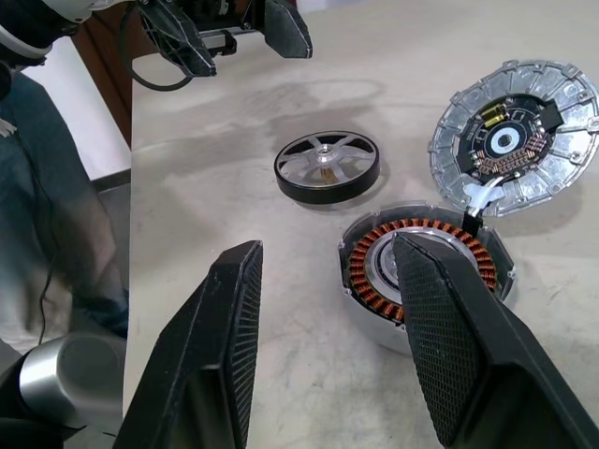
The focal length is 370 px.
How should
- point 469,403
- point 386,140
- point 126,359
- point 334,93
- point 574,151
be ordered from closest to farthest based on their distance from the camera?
point 469,403 < point 574,151 < point 126,359 < point 386,140 < point 334,93

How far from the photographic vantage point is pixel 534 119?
0.198 m

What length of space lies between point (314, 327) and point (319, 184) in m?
0.106

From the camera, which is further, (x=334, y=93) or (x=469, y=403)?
(x=334, y=93)

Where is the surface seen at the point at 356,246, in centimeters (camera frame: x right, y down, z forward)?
(3.5, 1.5, 22.0)

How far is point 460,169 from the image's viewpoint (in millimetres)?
227

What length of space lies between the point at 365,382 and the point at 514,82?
18.2 cm

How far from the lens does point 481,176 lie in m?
0.216

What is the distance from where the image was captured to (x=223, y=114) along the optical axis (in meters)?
0.436

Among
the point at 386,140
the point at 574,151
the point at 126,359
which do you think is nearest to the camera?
the point at 574,151

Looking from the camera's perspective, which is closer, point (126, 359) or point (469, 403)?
point (469, 403)

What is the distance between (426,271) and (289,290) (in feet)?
0.523

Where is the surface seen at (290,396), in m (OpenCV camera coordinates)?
(-0.003, 0.088, 0.185)

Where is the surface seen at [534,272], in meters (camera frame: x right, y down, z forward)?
(0.135, 0.029, 0.208)

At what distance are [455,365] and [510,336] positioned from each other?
1.2 cm

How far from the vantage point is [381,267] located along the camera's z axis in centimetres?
20.2

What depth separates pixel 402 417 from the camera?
0.551ft

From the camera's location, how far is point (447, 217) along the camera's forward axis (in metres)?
0.220

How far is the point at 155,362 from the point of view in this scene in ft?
0.205

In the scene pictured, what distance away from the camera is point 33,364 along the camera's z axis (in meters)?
0.335

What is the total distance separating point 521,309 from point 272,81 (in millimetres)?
393

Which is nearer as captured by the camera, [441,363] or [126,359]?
[441,363]

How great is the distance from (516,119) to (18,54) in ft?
1.211
